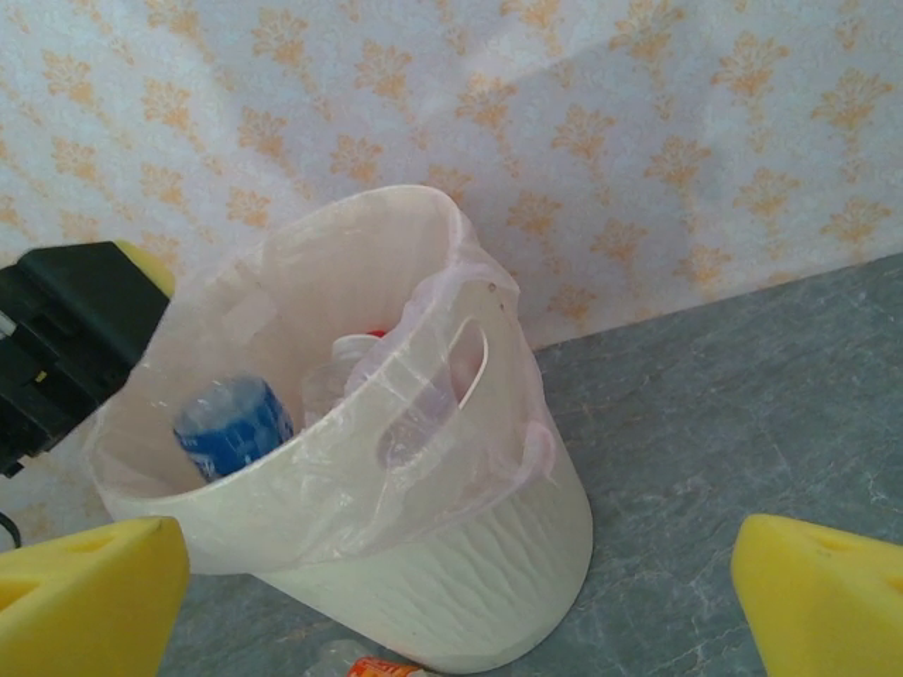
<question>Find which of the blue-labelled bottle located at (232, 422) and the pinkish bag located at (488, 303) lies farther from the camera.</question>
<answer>the blue-labelled bottle</answer>
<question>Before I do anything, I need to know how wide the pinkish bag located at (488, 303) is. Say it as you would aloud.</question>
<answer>twenty-three centimetres</answer>
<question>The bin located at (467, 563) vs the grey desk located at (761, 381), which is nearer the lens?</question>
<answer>the bin</answer>
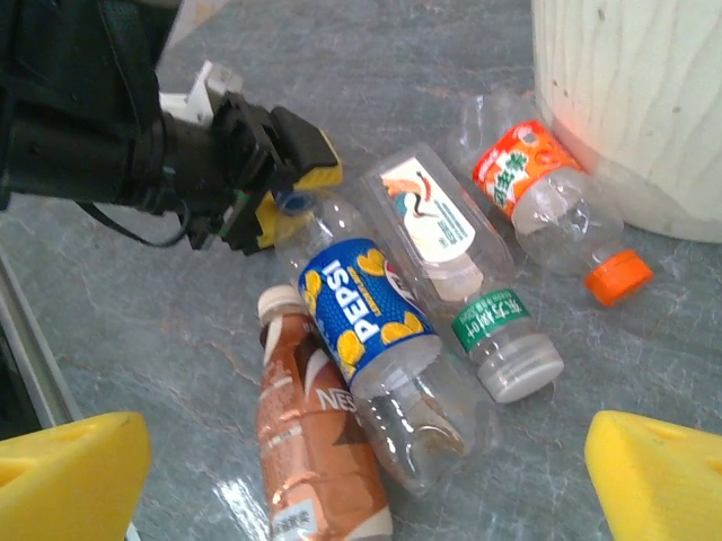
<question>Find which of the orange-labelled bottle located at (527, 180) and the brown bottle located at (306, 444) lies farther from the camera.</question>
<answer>the orange-labelled bottle</answer>
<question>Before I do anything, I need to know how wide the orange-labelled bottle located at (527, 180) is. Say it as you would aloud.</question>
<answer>five centimetres</answer>
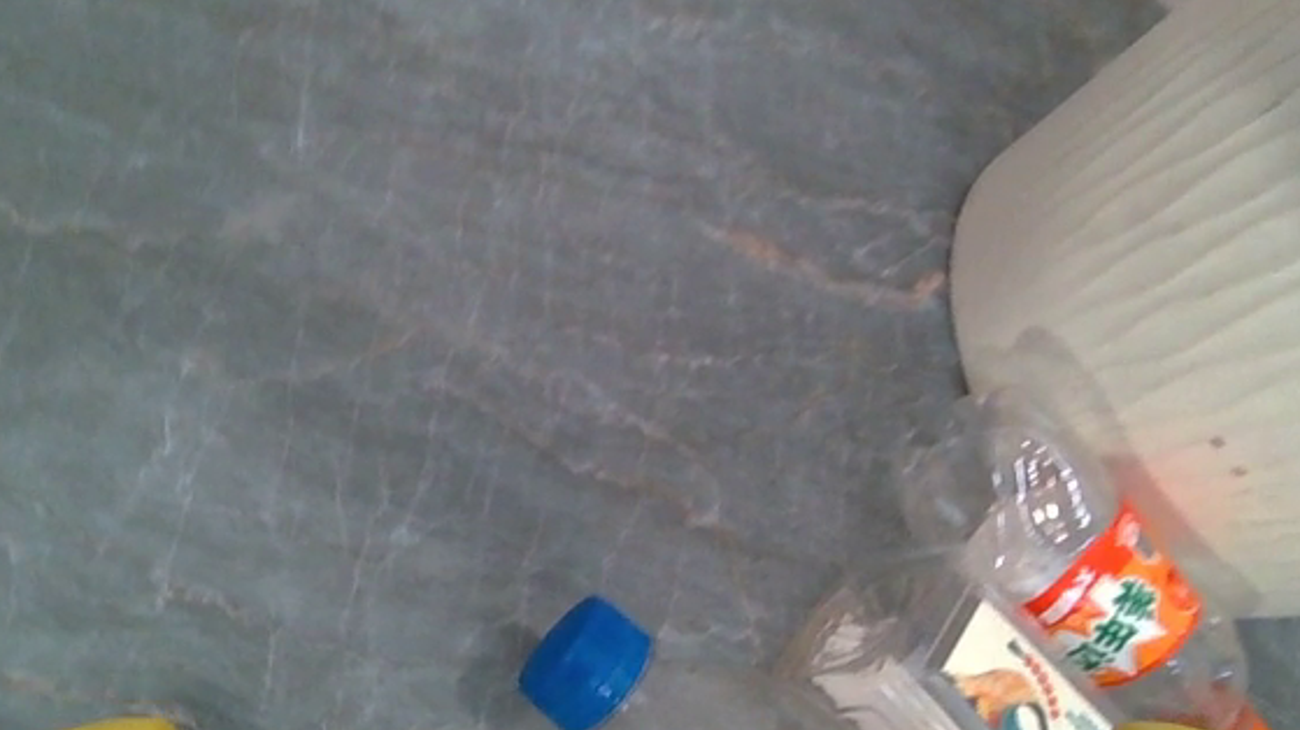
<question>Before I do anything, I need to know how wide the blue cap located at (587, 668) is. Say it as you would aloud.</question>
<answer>three centimetres</answer>
